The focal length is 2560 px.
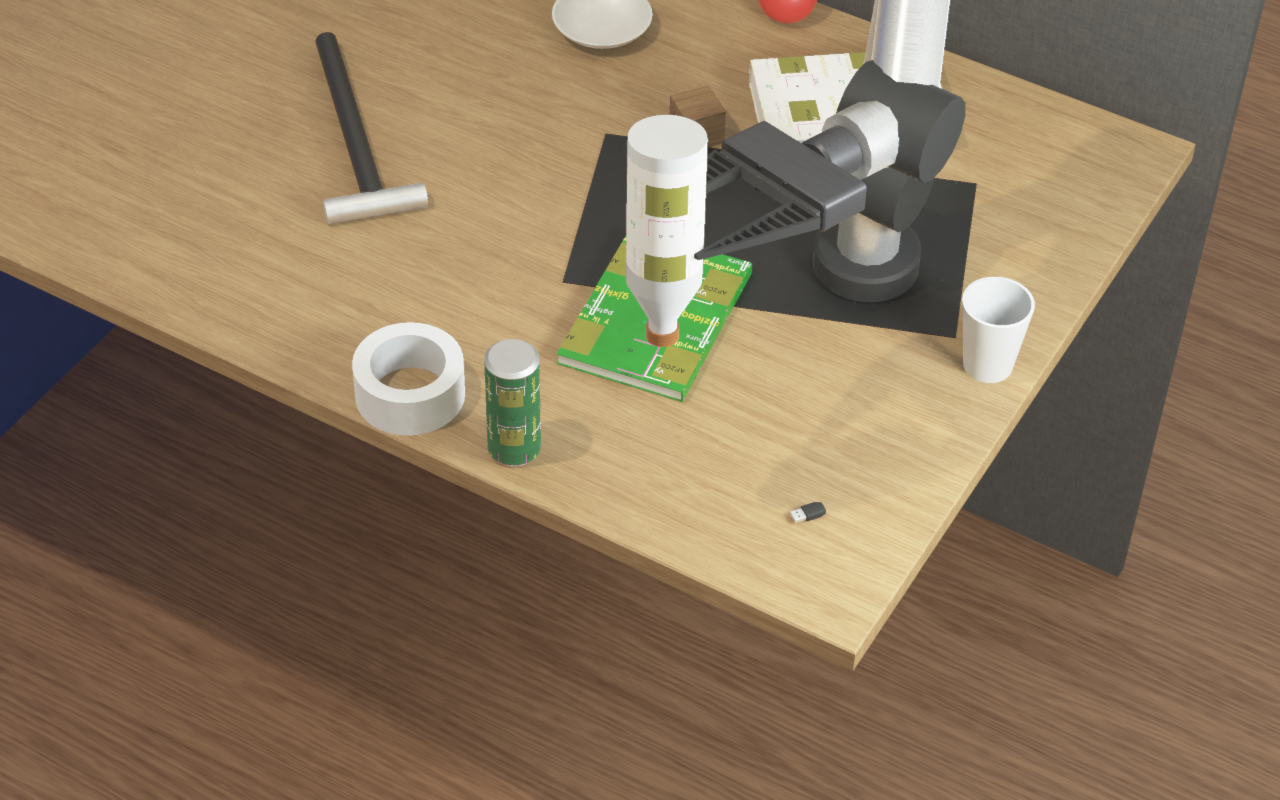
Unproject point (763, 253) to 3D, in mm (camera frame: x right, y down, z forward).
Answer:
(132, -157, 2743)

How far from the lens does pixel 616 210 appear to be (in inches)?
109.64

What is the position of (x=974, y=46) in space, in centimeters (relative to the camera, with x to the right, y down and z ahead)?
(40.4, -42.7, 309.2)

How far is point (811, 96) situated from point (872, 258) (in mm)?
275

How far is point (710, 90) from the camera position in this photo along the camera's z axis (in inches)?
112.26

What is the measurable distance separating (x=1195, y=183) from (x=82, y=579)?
1.599m

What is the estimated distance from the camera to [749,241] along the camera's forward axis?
2.250m

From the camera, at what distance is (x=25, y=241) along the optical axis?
2.737m

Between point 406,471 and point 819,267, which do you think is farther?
point 406,471

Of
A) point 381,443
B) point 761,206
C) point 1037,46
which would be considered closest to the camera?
point 381,443

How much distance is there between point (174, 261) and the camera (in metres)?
2.720

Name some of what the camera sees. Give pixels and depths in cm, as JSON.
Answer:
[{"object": "cup", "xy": [994, 326], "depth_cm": 254.8}, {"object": "bottle", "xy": [665, 219], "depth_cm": 219.8}]

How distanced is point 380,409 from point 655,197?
48.1cm

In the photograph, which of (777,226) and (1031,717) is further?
(1031,717)

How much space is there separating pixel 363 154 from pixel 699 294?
16.42 inches

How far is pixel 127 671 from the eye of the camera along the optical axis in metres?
3.438

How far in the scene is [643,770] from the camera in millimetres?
3345

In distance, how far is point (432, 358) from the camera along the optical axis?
260.1 centimetres
